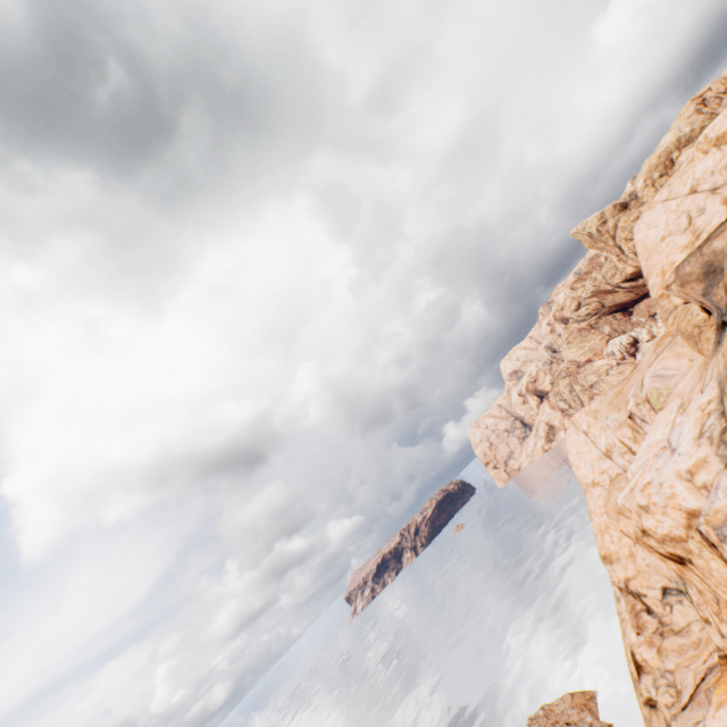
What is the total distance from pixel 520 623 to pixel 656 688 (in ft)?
106

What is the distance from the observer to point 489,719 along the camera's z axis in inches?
1791

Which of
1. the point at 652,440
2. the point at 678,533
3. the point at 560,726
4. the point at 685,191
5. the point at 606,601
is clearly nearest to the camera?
the point at 678,533

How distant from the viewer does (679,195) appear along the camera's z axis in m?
28.5

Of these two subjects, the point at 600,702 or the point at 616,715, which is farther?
the point at 600,702

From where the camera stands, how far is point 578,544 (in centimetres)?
6288

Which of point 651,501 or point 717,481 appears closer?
point 717,481

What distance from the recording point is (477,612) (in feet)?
243

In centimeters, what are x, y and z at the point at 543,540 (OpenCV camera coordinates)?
(3798, 3727, 7669)

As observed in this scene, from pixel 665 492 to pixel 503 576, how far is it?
263 ft

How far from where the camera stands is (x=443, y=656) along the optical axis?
70.6m

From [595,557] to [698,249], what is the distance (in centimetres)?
5323

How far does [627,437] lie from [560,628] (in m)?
36.5

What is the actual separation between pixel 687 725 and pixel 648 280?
92.3 ft

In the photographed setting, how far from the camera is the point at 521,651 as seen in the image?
51375mm

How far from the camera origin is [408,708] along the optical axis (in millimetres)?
65062

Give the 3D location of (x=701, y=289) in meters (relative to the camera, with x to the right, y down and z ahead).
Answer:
(18.01, -3.97, 19.38)

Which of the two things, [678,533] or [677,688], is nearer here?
[678,533]

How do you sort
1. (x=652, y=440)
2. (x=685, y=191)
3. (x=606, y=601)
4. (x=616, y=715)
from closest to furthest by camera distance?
(x=652, y=440)
(x=685, y=191)
(x=616, y=715)
(x=606, y=601)

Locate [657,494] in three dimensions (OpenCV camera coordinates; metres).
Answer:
(10.39, 4.64, 12.86)

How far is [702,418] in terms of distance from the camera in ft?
38.0

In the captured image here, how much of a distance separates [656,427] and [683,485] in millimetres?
11639

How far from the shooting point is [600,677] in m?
37.1
